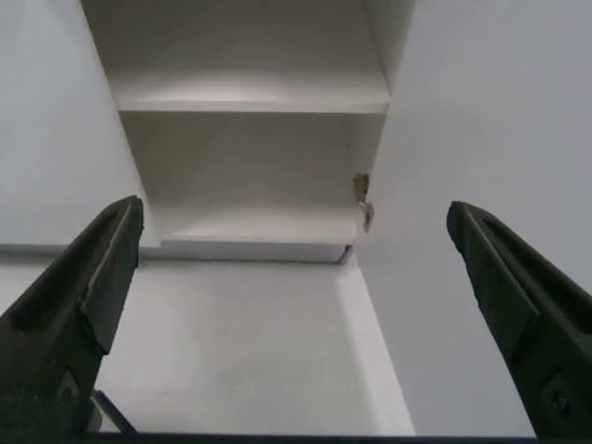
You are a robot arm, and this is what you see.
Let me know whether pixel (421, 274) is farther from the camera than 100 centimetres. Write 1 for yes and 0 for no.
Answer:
0
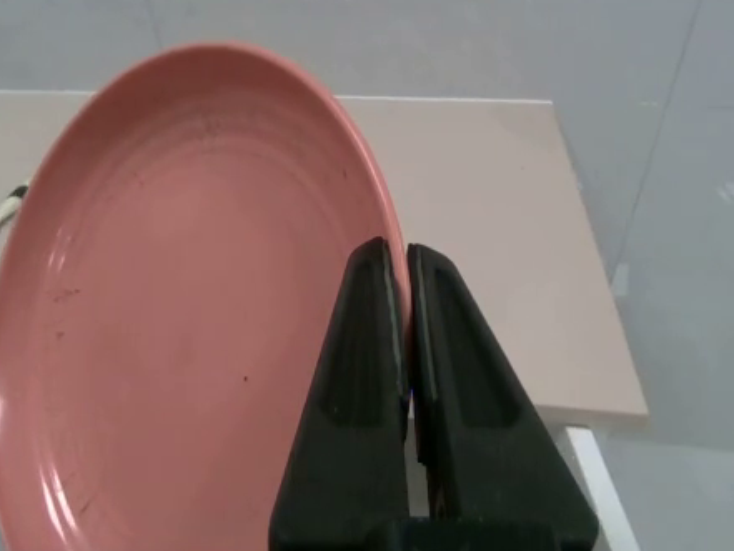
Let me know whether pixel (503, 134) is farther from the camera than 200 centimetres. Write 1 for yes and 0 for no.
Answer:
0
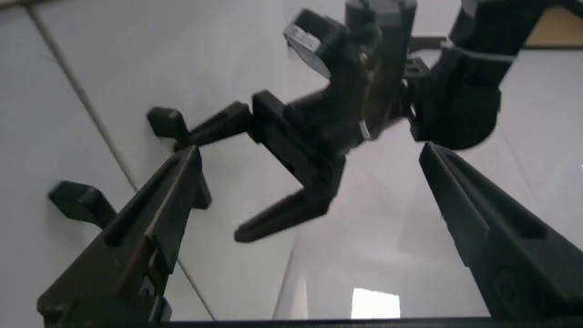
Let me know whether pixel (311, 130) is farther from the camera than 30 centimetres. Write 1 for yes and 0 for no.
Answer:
0
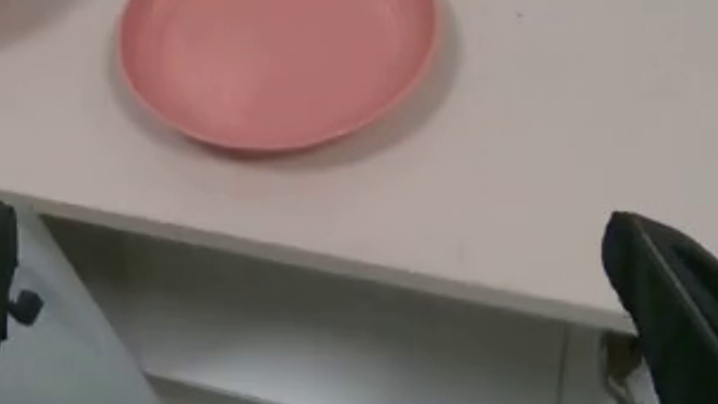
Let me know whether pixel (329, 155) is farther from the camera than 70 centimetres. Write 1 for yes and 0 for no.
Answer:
0
